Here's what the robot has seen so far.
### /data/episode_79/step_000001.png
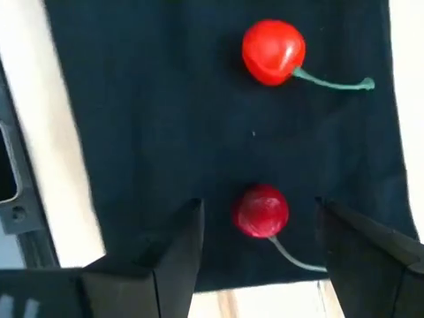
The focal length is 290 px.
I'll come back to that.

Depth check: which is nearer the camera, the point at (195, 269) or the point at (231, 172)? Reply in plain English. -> The point at (195, 269), I think.
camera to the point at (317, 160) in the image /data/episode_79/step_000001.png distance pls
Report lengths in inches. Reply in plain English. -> The point at (317, 160) in the image /data/episode_79/step_000001.png sits about 4.7 inches away.
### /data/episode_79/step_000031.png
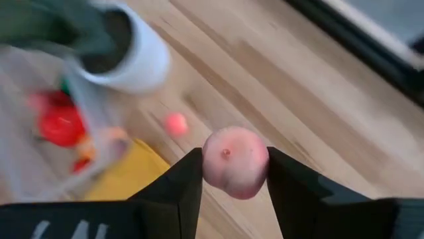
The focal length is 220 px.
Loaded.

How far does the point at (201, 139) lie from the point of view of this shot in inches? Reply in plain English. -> About 11.2 inches from the camera.
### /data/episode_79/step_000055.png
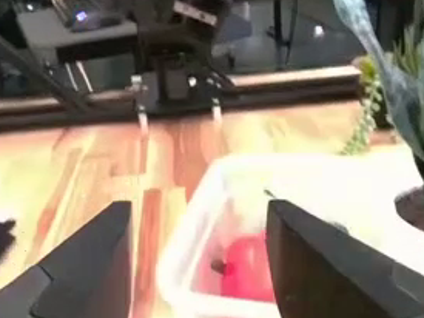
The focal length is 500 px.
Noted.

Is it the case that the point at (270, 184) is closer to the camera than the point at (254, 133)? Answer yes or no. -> Yes
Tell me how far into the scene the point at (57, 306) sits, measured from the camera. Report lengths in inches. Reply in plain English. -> About 2.4 inches from the camera.
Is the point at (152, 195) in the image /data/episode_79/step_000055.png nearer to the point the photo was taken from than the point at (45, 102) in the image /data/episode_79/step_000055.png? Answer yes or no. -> Yes
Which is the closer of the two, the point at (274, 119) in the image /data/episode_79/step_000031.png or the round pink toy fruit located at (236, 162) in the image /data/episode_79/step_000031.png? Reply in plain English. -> Going with the round pink toy fruit located at (236, 162) in the image /data/episode_79/step_000031.png.
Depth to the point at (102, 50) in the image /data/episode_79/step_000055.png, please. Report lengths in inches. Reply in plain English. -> It's 43.2 inches away.
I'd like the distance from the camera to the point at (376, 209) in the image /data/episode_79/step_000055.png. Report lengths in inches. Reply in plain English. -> It's about 14.0 inches away.
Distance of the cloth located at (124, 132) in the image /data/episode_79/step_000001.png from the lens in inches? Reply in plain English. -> The camera is 5.4 inches from the cloth located at (124, 132) in the image /data/episode_79/step_000001.png.
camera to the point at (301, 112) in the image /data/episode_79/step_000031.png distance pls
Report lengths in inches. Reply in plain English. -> 10.3 inches.
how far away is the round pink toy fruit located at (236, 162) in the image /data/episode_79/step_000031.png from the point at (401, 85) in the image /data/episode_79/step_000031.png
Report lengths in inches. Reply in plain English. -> About 9.8 inches, straight-line.
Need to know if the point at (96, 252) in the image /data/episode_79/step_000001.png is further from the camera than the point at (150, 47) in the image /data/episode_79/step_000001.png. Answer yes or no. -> Yes
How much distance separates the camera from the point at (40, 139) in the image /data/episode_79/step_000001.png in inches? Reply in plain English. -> Maybe 6.2 inches.
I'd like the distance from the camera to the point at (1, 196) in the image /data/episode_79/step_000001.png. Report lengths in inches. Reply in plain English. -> Its depth is about 5.6 inches.
